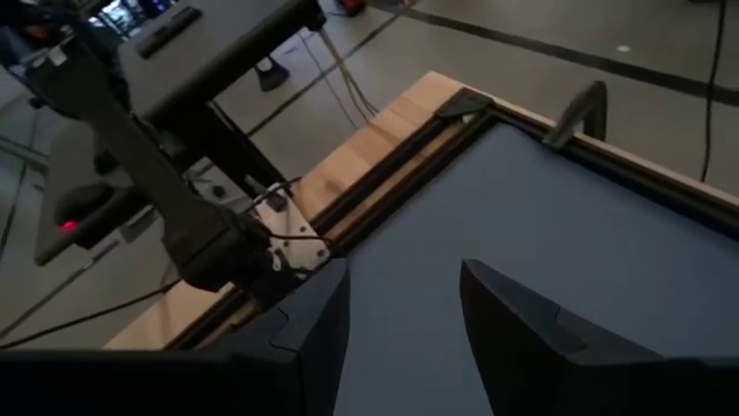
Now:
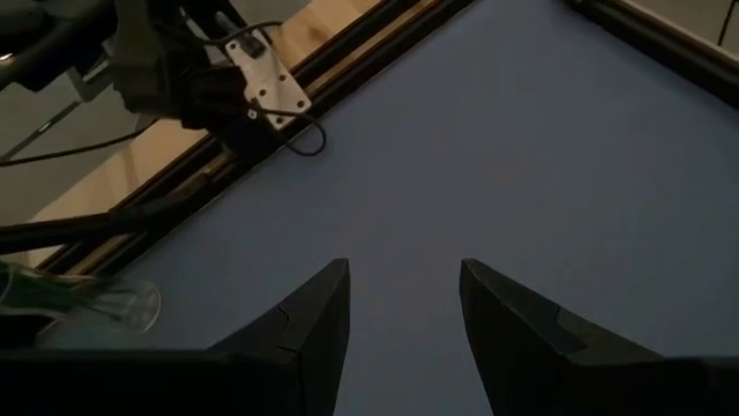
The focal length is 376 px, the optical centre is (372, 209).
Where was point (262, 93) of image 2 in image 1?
[285, 244]
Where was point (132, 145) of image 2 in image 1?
[166, 297]
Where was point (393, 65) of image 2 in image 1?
[401, 210]
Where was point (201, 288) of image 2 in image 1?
out of view
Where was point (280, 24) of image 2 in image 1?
[299, 179]
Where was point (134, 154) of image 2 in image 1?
[169, 306]
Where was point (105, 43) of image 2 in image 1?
[151, 202]
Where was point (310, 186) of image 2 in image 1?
hidden
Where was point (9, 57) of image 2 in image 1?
[73, 223]
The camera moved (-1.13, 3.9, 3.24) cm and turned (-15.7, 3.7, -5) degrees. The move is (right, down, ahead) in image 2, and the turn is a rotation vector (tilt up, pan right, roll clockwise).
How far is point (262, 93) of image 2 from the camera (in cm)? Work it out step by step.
Same point in image 1: (285, 244)
Lens distortion: small
Without the rotation = (285, 244) rotated by (15.7, -3.7, 5) degrees = (259, 131)
Parallax in y = 131 − 93 = 38 px
Pixels from centre = 131 − 209 = -78 px
Depth = (focal length × move down − pixels from centre × move ahead) ÷ parallax = (376 × 3.9 − (-78) × 3.24) ÷ 38 = (1466.4 − (-252.72)) ÷ 38 = 1719.12 ÷ 38 = 45.2 cm
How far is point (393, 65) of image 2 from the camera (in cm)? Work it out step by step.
Same point in image 1: (401, 210)
Lens distortion: small
Without the rotation = (401, 210) rotated by (15.7, -3.7, 5) degrees = (382, 106)
Parallax in y = 106 − 65 = 41 px
Pixels from centre = 106 − 209 = -103 px
Depth = (focal length × move down − pixels from centre × move ahead) ÷ parallax = (376 × 3.9 − (-103) × 3.24) ÷ 41 = (1466.4 − (-333.72)) ÷ 41 = 1800.12 ÷ 41 = 43.9 cm
